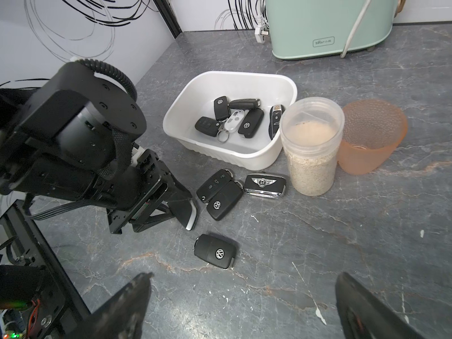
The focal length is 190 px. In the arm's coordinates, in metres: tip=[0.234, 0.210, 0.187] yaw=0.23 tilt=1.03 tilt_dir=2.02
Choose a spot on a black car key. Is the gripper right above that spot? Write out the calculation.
Black car key: at (215, 251)
Going straight down, the gripper lands at: (292, 284)
Gap right in the image ≈ -0.101 m
Gap up in the image ≈ 0.038 m
Image right, in the arm's axes = (cos(yaw), sin(yaw)) = (cos(0.23), sin(0.23)) = (0.974, 0.228)
Image up, in the arm's axes = (-sin(yaw), cos(yaw)) = (-0.228, 0.974)
Move = gap right × image right + gap up × image up = -0.101 × (0.974, 0.228) + 0.038 × (-0.228, 0.974) = (-0.107, 0.014) m
Target = tip + move = (0.234, 0.210) + (-0.107, 0.014) = (0.127, 0.224) m
Length of the move = √((-0.107)² + 0.014²) = 0.108 m
Lined up (within 0.02 m)? 0.108 ≥ 0.02, so no
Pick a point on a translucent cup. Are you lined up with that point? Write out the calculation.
Translucent cup: at (312, 124)
Going straight down, the gripper lands at: (292, 284)
Gap right in the image ≈ 0.053 m
Gap up in the image ≈ 0.134 m
Image right, in the arm's axes = (cos(yaw), sin(yaw)) = (cos(0.23), sin(0.23)) = (0.974, 0.228)
Image up, in the arm's axes = (-sin(yaw), cos(yaw)) = (-0.228, 0.974)
Move = gap right × image right + gap up × image up = 0.053 × (0.974, 0.228) + 0.134 × (-0.228, 0.974) = (0.021, 0.143) m
Target = tip + move = (0.234, 0.210) + (0.021, 0.143) = (0.255, 0.353) m
Length of the move = √(0.021² + 0.143²) = 0.145 m
Lined up (within 0.02 m)? 0.145 ≥ 0.02, so no
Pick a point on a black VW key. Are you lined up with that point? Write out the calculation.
Black VW key: at (223, 201)
Going straight down, the gripper lands at: (292, 284)
Gap right in the image ≈ -0.095 m
Gap up in the image ≈ 0.109 m
Image right, in the arm's axes = (cos(yaw), sin(yaw)) = (cos(0.23), sin(0.23)) = (0.974, 0.228)
Image up, in the arm's axes = (-sin(yaw), cos(yaw)) = (-0.228, 0.974)
Move = gap right × image right + gap up × image up = -0.095 × (0.974, 0.228) + 0.109 × (-0.228, 0.974) = (-0.117, 0.085) m
Target = tip + move = (0.234, 0.210) + (-0.117, 0.085) = (0.117, 0.295) m
Length of the move = √((-0.117)² + 0.085²) = 0.145 m
Lined up (within 0.02 m)? 0.145 ≥ 0.02, so no
